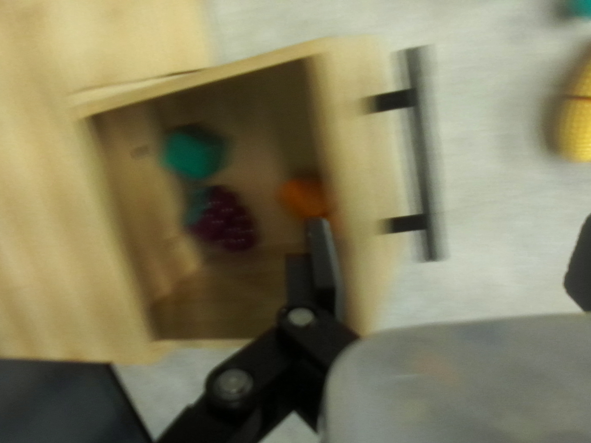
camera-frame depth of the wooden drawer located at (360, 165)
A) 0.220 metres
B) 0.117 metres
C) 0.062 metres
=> A)
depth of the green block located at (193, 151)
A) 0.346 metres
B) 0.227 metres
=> A)
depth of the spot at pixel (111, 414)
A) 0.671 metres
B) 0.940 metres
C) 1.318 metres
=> A)
